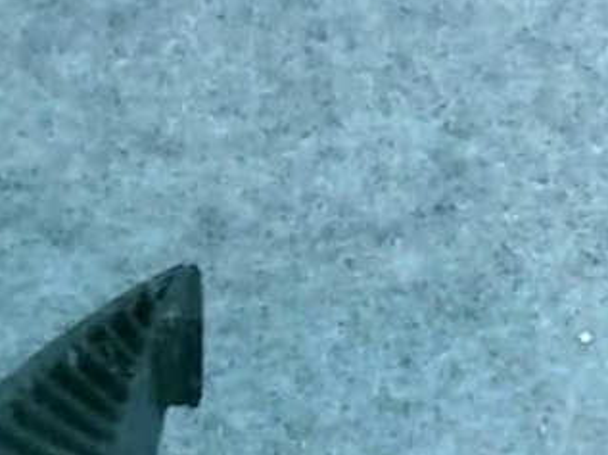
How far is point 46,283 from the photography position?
14.4 cm

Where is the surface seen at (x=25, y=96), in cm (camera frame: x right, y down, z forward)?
(-4.9, -2.3, 14.8)

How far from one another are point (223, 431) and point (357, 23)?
76mm

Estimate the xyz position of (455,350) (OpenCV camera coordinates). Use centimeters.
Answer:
(2.6, 2.1, 15.3)

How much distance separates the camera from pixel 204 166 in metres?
0.151

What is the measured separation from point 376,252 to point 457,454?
0.117 feet

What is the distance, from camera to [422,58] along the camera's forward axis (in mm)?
160

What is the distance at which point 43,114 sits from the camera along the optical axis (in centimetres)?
14.8

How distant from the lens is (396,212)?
0.509ft

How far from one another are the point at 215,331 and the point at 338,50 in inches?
2.18

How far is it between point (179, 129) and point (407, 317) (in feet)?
0.169

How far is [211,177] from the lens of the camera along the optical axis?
15.1cm

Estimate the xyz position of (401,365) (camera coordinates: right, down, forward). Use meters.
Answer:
(0.017, 0.023, 0.151)

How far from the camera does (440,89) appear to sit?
160 mm

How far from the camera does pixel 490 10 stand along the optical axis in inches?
6.46

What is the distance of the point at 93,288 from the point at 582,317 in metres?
0.085

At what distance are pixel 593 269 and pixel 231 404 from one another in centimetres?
6.9

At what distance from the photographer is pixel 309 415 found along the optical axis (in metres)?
0.148
